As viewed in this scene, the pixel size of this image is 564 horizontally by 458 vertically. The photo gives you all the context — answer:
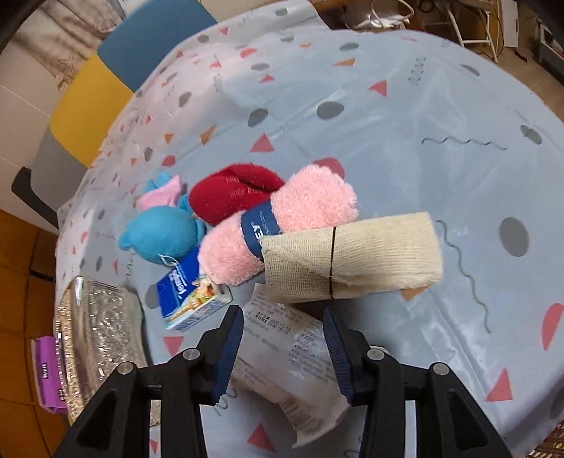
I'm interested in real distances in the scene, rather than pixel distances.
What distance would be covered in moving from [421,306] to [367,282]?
0.172ft

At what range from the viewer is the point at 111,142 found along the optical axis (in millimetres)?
618

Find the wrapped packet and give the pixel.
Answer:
(288, 365)

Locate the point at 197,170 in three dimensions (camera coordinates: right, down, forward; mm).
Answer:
(-110, -78, 278)

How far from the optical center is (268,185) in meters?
0.188

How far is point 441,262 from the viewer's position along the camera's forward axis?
0.097 metres

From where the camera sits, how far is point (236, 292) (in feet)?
0.621

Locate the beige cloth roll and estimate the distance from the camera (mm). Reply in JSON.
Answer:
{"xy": [353, 263], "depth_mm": 115}

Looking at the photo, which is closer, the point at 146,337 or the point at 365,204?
the point at 365,204

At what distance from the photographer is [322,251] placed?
0.120 metres

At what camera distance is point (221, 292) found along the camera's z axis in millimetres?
180

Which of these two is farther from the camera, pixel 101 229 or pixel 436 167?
pixel 101 229

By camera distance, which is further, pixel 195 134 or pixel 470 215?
pixel 195 134

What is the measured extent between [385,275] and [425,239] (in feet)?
0.100

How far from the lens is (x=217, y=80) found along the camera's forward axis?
301 mm

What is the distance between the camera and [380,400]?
0.166 feet

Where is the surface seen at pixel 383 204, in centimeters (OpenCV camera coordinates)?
(7.8, -2.0, 16.2)

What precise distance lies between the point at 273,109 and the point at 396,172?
17.2cm

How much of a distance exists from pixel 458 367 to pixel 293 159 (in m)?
0.224
